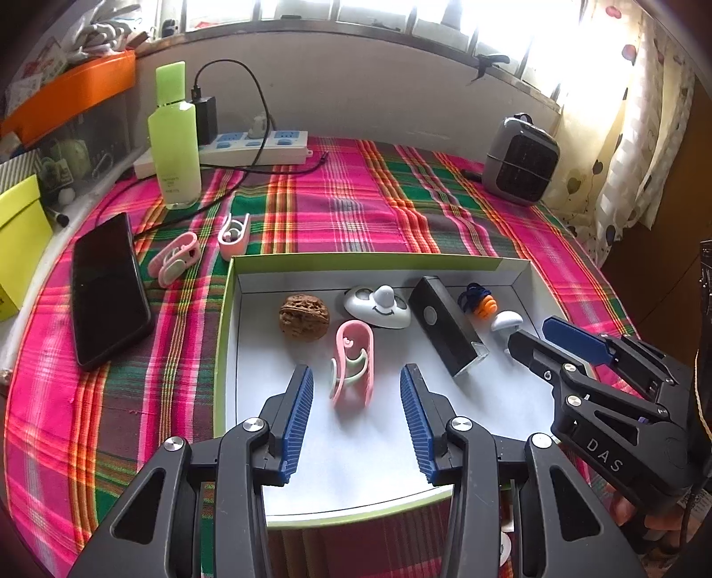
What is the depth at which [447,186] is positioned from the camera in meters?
0.346

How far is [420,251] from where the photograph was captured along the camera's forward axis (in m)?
0.239

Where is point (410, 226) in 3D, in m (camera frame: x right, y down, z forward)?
(0.054, -0.074, 0.259)

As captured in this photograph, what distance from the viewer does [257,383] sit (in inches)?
5.69

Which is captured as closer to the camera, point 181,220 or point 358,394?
point 358,394

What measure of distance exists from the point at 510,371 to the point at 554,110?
27.73 inches

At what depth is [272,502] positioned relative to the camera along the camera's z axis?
4.17 inches

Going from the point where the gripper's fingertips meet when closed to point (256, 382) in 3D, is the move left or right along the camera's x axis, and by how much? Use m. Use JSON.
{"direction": "left", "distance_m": 0.056}

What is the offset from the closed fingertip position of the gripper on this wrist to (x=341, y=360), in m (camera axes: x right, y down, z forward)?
(-0.007, -0.004, 0.012)

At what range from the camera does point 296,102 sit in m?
0.395

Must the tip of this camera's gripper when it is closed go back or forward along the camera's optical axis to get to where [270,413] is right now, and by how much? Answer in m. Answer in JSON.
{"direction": "back", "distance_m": 0.046}

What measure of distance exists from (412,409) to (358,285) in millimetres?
114

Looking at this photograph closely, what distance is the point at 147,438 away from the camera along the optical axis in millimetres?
109

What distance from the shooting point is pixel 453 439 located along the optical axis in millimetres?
71

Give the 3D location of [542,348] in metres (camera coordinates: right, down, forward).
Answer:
(0.105, 0.026, 0.127)

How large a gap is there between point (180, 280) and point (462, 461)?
210 millimetres

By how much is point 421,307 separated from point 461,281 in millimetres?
55

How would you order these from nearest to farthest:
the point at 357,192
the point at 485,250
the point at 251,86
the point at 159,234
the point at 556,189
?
the point at 159,234
the point at 485,250
the point at 357,192
the point at 251,86
the point at 556,189

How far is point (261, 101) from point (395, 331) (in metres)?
0.473

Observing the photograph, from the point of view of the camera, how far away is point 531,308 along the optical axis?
0.209 m

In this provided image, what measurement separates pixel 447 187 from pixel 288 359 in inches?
12.51

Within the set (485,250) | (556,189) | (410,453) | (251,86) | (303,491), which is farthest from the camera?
(556,189)

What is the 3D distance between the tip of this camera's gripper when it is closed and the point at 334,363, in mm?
17

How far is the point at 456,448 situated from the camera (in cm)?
6.9

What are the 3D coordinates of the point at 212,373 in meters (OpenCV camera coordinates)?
(-0.085, 0.042, 0.143)

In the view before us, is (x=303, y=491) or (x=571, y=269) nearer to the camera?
(x=303, y=491)

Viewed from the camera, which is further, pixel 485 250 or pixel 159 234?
pixel 485 250
